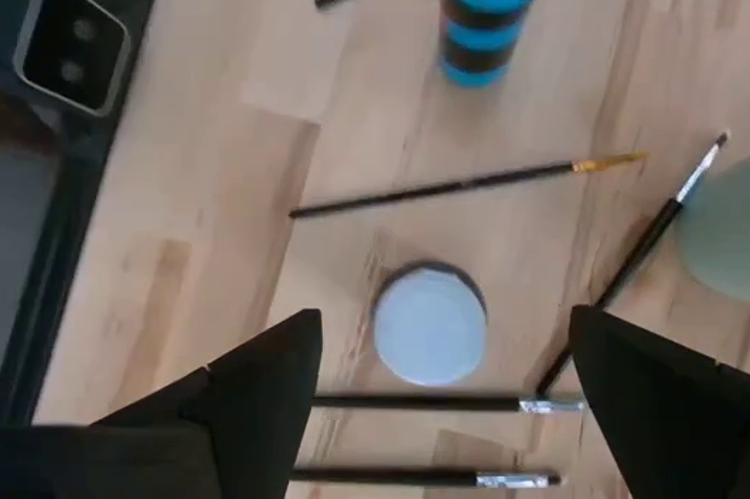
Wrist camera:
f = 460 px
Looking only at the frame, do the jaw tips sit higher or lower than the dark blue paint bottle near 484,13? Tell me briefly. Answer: In the frame, the jaw tips appear lower than the dark blue paint bottle near 484,13.
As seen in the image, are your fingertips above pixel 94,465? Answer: Yes.
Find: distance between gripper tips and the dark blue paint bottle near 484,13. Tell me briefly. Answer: Close to 10.4 cm.
